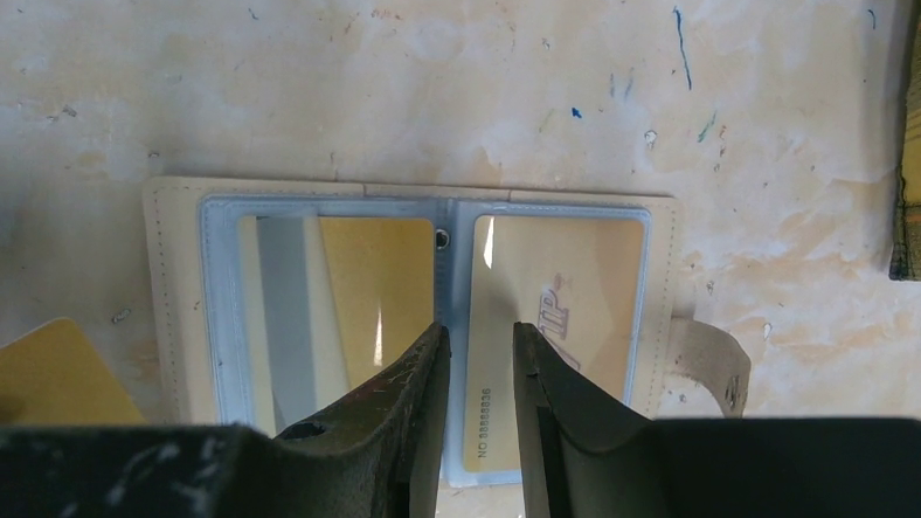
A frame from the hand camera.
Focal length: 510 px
**Question:** how far forward along the approach axis is the striped gold card seen at (375,282) relative to the finger tips
(Unit: meters) Answer in a sentence.
**Answer:** It's 0.013 meters.

**Question:** How far is the embossed gold card seen at (586,271) from the end effector fingertips in meters? Tell me briefly.
**Answer:** About 0.042 meters from the embossed gold card seen at (586,271).

**Question:** Estimate the left/right move needed to align the gripper with the tan card holder seen at (174,317). (Unit: meters) Tell me briefly.
**Answer:** 0.093 meters to the left.

**Question:** Operator question: is the striped gold card seen at (375,282) on the right of the gripper?
**Answer:** No.

